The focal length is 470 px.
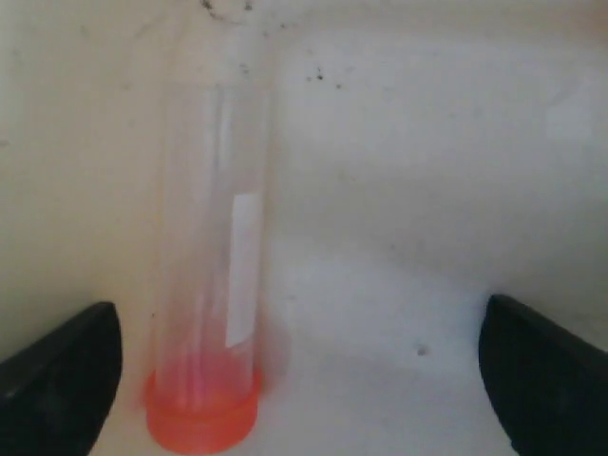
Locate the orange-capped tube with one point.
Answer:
(213, 237)

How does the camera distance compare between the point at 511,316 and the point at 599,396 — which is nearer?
the point at 599,396

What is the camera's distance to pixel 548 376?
8.4 cm

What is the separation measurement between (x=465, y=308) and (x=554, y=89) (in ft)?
0.168

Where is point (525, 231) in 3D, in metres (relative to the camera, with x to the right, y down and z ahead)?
(0.049, 0.005, 0.103)

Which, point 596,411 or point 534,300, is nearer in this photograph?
point 596,411

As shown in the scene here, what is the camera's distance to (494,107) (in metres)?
0.099

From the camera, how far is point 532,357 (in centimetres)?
9.0

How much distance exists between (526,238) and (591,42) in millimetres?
41

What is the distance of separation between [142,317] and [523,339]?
8.4cm

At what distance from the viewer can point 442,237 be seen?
10.8cm

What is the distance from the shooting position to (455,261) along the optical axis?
0.109 meters

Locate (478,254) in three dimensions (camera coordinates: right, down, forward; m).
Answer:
(0.040, 0.011, 0.107)

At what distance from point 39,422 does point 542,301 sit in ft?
0.328

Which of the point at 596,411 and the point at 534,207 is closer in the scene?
the point at 596,411

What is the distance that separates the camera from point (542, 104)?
0.096 metres

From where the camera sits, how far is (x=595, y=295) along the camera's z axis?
0.102 meters

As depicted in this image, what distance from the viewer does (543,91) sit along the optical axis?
0.096 meters
